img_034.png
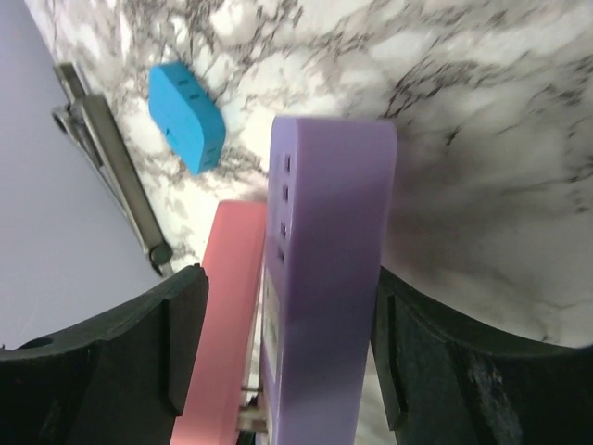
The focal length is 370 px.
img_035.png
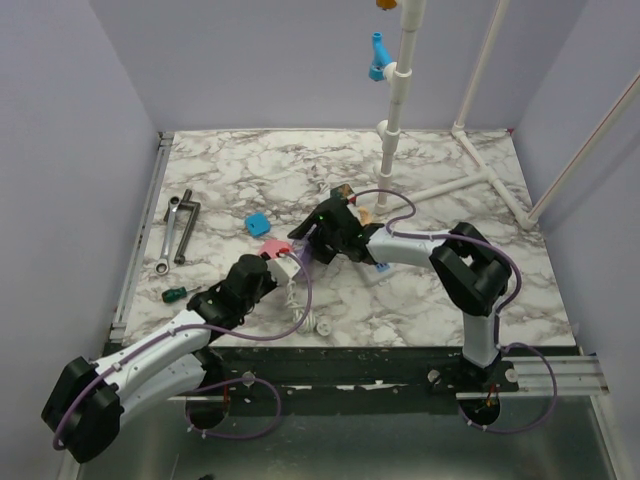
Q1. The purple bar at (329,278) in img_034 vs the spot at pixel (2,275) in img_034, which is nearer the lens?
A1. the purple bar at (329,278) in img_034

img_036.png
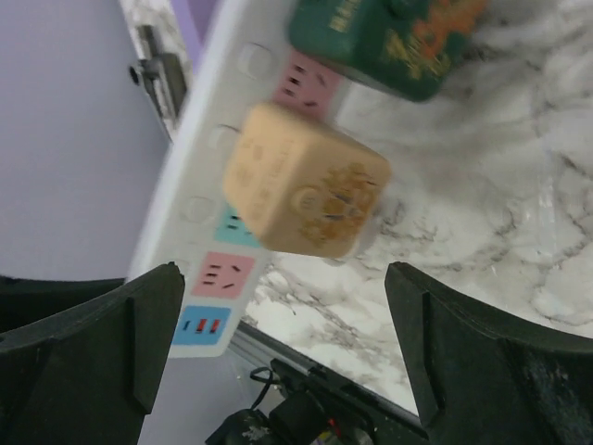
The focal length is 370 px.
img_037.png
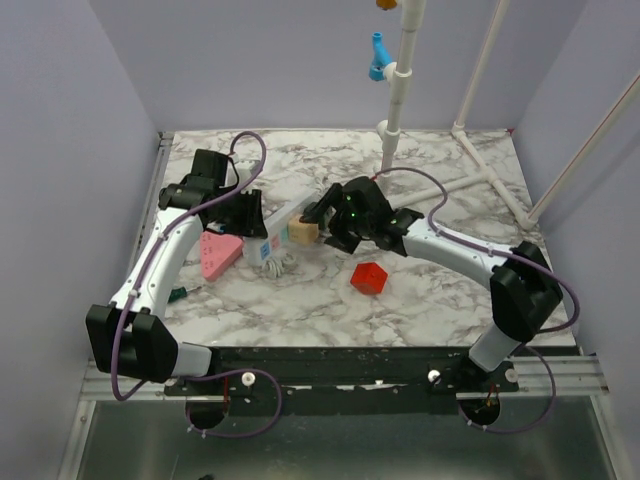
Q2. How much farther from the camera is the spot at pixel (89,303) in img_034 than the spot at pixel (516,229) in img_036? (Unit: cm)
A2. 31.0 cm

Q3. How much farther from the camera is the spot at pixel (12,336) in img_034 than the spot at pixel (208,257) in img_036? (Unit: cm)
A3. 24.2 cm

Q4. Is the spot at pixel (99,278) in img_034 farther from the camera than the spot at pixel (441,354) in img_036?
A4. yes

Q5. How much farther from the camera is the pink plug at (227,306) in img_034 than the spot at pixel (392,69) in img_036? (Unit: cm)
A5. 2.4 cm

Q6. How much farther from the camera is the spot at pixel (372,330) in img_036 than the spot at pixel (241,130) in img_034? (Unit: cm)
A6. 13.8 cm

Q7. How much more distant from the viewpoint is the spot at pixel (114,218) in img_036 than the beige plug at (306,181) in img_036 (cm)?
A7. 43.1 cm

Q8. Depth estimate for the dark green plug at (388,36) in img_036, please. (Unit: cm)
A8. 13.5 cm

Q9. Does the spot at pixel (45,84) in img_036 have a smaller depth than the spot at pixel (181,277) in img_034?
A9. no

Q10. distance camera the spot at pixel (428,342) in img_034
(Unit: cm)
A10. 7.6 cm

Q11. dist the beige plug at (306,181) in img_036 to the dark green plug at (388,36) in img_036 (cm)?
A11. 6.4 cm

